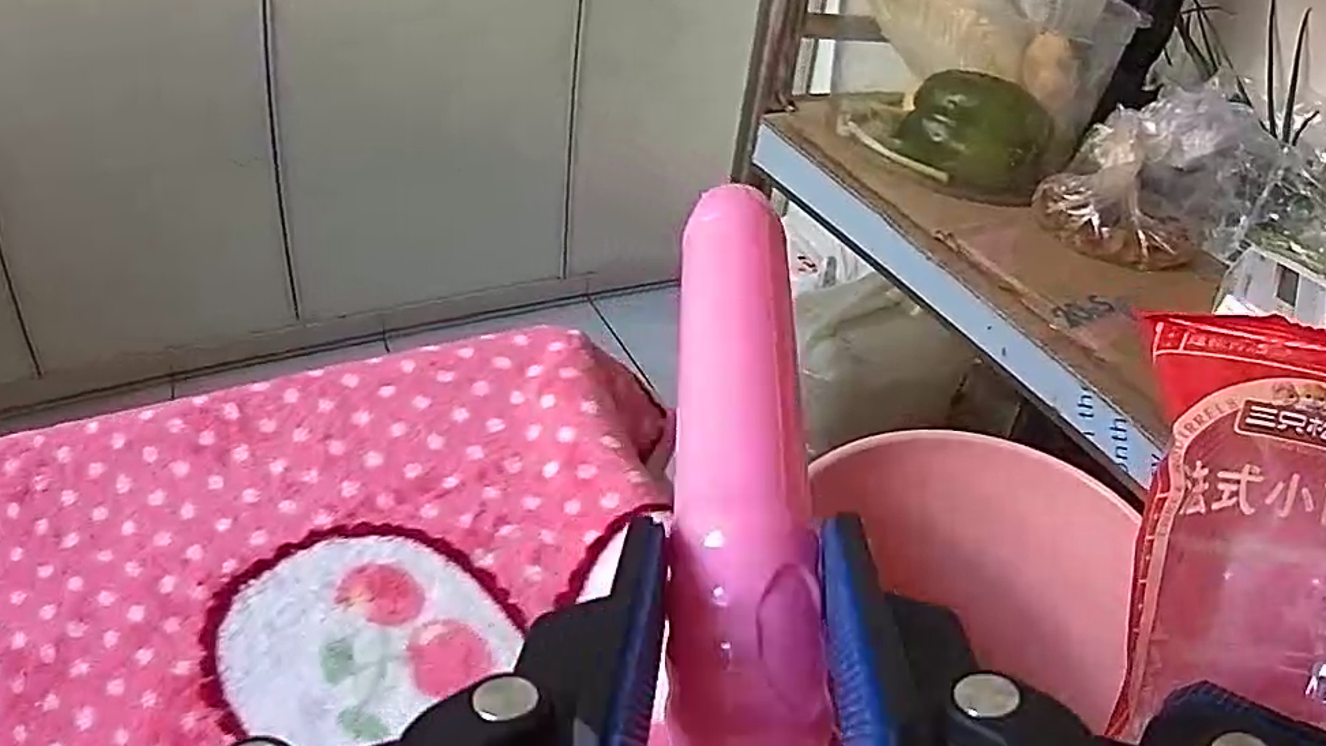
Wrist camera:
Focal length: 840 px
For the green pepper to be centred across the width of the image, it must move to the left.
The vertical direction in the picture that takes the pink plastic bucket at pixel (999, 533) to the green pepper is up.
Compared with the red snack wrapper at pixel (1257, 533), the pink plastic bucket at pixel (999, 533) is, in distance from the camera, farther.
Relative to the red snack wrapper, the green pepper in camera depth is farther.
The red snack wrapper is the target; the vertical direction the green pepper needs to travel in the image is down.
